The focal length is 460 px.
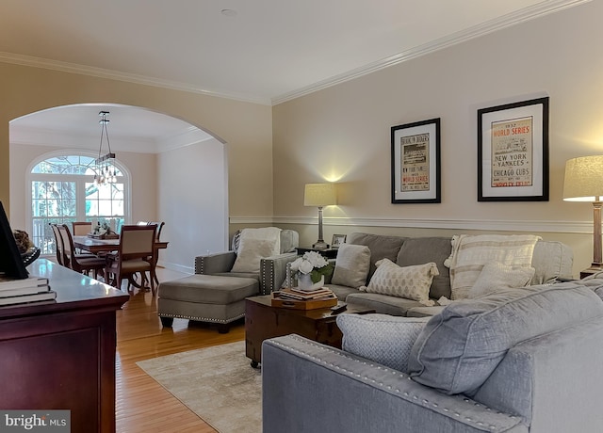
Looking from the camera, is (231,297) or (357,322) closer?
(357,322)

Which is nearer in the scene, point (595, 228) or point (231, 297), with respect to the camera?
point (595, 228)

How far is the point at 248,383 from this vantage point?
121 inches

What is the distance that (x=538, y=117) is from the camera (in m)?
3.41

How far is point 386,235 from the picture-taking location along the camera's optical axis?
4555 millimetres

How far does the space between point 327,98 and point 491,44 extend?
2028 mm

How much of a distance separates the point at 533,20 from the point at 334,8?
1.49 meters

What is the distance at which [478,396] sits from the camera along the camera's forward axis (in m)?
1.18

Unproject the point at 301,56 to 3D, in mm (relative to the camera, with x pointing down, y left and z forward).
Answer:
(-1549, 5, 4422)

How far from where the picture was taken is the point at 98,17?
3.50 meters

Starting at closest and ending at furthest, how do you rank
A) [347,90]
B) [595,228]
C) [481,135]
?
[595,228] < [481,135] < [347,90]

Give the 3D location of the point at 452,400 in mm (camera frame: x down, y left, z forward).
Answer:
(473, -389, 1172)

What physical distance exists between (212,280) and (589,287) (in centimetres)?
352

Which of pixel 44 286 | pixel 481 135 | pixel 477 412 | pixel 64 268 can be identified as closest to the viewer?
pixel 477 412

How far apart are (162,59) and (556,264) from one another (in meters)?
3.87

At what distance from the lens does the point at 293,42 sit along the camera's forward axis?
4047 millimetres

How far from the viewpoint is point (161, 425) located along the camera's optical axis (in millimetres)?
2484

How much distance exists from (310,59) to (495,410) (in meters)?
3.97

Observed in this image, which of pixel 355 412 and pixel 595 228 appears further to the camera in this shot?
pixel 595 228

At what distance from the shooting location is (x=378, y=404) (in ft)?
4.17

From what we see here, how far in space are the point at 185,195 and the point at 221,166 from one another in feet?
5.35

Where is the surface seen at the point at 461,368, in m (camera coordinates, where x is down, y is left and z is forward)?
(0.39, -0.41, 1.16)

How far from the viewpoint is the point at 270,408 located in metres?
1.65
